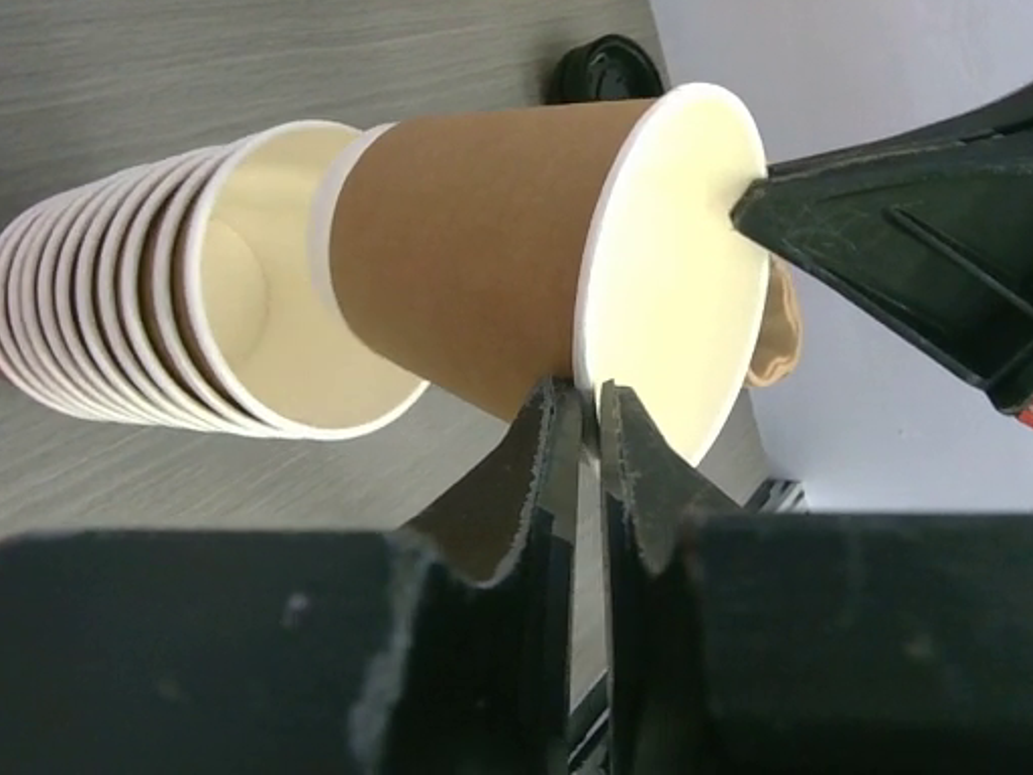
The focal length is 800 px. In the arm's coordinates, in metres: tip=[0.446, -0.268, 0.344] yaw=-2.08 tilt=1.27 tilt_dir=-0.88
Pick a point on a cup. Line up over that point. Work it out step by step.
Cup: pixel (484, 260)
Where the gripper would land: (481, 399)
Gap right in the image ≈ -0.013 m
Gap up in the image ≈ 0.026 m
Image right, in the arm's axes = (cos(yaw), sin(yaw)) = (cos(-2.08), sin(-2.08)) = (-0.487, -0.873)
Image up, in the arm's axes = (-sin(yaw), cos(yaw)) = (0.873, -0.487)
Move = gap right × image right + gap up × image up = -0.013 × (-0.487, -0.873) + 0.026 × (0.873, -0.487) = (0.029, -0.001) m
New position = tip + move = (0.446, -0.268) + (0.029, -0.001) = (0.475, -0.269) m
Distance to move = √(0.029² + (-0.001)²) = 0.029 m
Lined up to begin with (within 0.02 m)? 0.029 ≥ 0.02, so no
